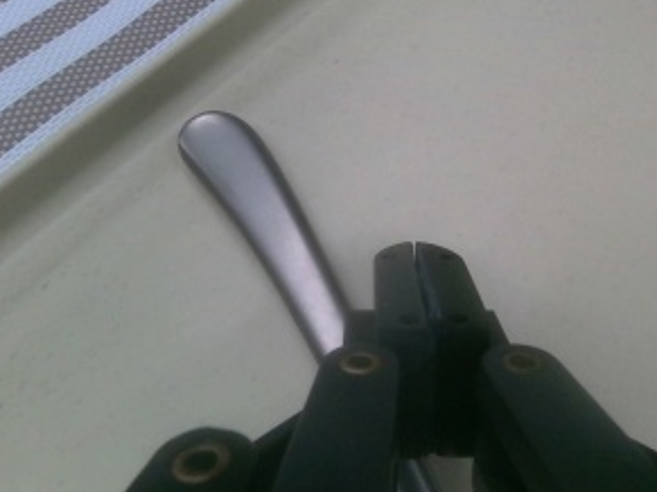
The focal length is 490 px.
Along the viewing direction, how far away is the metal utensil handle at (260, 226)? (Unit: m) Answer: Maybe 0.119 meters.
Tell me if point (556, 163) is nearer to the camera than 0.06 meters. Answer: Nope.
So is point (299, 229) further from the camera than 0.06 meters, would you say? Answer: Yep.
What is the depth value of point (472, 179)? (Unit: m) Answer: I'd estimate 0.123 meters.
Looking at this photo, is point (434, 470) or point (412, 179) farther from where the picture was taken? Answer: The more distant is point (412, 179).
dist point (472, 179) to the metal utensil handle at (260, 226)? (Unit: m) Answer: It comes to 0.055 meters.
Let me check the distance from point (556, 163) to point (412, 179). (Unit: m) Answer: 0.038 meters
